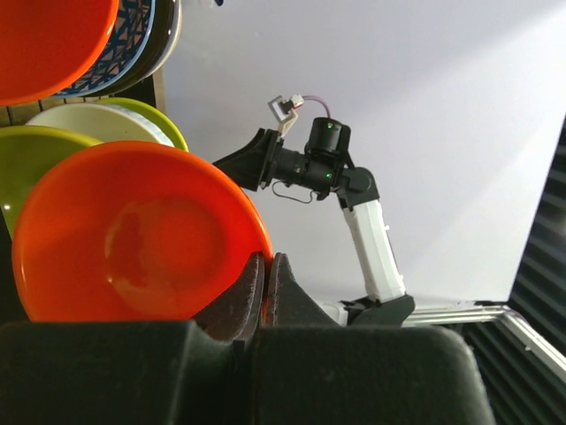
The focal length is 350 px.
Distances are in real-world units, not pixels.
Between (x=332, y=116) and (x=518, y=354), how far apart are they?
2.824m

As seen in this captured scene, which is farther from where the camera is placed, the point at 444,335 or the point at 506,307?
the point at 506,307

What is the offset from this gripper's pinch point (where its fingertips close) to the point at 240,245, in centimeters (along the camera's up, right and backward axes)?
(0.5, -1.5, -1.8)

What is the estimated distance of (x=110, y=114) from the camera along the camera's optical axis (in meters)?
0.223

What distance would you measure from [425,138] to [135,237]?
0.820 m

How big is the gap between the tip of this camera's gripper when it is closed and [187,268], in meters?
0.054

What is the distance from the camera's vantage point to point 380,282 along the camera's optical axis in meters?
0.615

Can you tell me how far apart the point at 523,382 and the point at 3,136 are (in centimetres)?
339.4

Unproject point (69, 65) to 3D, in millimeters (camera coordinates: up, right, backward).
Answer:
(64, -92, -145)

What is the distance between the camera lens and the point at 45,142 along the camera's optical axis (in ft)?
0.567

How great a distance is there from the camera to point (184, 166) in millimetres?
146

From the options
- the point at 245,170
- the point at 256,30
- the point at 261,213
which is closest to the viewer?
the point at 245,170

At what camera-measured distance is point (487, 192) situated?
914mm

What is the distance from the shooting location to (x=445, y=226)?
939 mm

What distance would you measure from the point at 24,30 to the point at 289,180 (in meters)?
0.464

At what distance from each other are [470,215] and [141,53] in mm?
944

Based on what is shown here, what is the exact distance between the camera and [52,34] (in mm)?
145

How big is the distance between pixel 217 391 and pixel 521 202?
1096mm

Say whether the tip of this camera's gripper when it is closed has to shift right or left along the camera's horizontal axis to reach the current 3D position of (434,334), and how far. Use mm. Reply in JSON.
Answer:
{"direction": "right", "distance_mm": 21}

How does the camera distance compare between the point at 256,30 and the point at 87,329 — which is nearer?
the point at 87,329

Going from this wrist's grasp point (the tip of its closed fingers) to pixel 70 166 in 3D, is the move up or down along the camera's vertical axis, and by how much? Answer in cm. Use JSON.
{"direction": "up", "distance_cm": 3.8}

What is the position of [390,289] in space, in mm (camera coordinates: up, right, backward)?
(-128, 187, -613)

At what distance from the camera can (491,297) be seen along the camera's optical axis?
3.414ft

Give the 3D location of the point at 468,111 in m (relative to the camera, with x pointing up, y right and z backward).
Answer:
(0.256, 0.444, -0.833)

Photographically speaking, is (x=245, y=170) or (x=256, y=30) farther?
(x=256, y=30)

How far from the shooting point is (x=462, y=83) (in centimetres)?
80.9

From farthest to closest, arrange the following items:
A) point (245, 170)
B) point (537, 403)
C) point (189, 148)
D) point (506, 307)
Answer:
point (537, 403)
point (506, 307)
point (189, 148)
point (245, 170)
